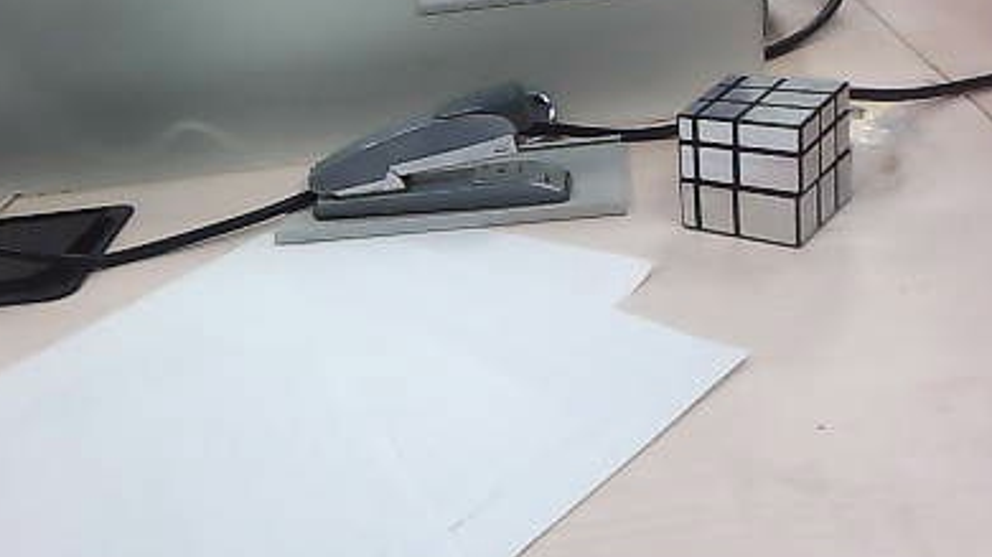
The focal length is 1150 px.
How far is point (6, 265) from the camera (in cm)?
61.5
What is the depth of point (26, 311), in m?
0.58
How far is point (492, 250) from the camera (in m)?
0.56
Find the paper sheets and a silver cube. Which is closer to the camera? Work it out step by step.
Paper sheets: at (181, 522), depth ≈ 40.0 cm
Silver cube: at (764, 153), depth ≈ 50.5 cm
Comparison: 40.0 < 50.5
Closer to the camera: paper sheets
